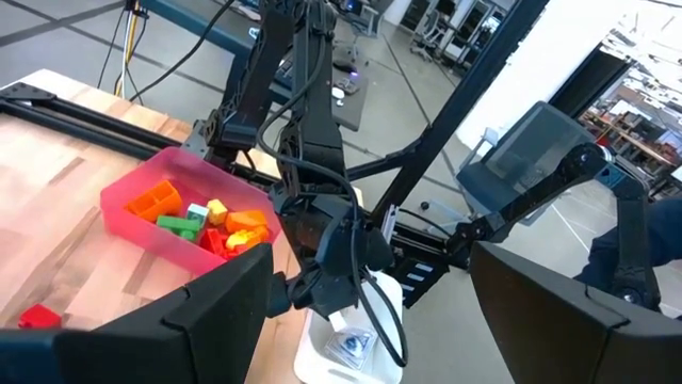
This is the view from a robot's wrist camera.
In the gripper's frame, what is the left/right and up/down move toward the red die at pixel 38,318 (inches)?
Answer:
13.5 inches left, 7.8 inches down
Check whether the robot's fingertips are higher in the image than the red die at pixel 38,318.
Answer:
yes
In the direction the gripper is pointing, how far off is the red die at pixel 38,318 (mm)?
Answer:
206 millimeters
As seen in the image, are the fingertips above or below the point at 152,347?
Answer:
above
